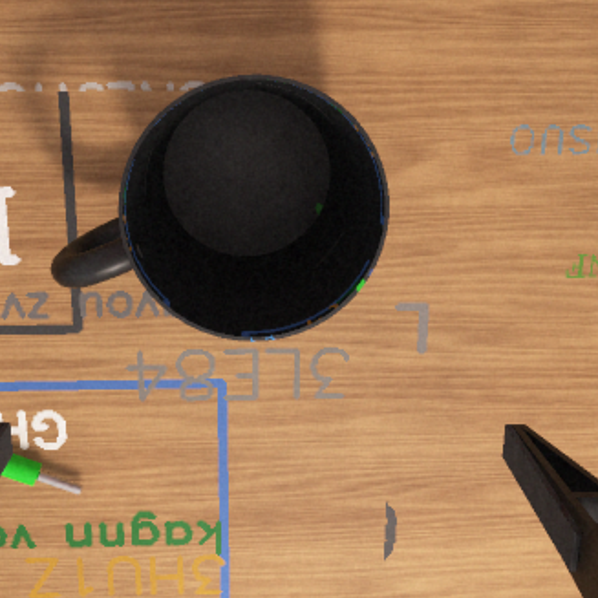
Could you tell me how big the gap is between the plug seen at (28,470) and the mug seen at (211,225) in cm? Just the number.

9.1

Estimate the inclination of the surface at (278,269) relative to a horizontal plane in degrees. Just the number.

84

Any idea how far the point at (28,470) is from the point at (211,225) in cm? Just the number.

11.7

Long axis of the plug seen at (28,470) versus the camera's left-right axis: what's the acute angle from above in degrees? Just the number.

24

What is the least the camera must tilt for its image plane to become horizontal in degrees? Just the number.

18

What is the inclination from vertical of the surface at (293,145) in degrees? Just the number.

90

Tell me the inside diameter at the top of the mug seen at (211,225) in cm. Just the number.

6.9

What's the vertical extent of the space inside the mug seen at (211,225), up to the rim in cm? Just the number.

7.0

